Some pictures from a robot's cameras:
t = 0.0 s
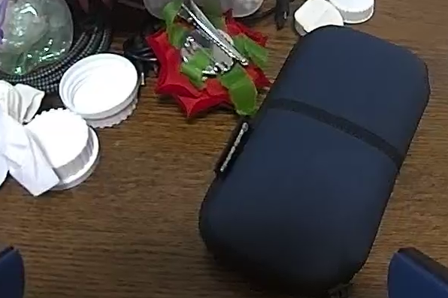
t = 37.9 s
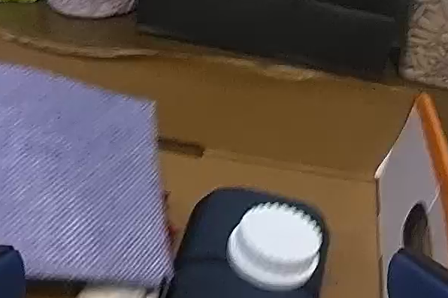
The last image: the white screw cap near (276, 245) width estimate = 3.9 centimeters.
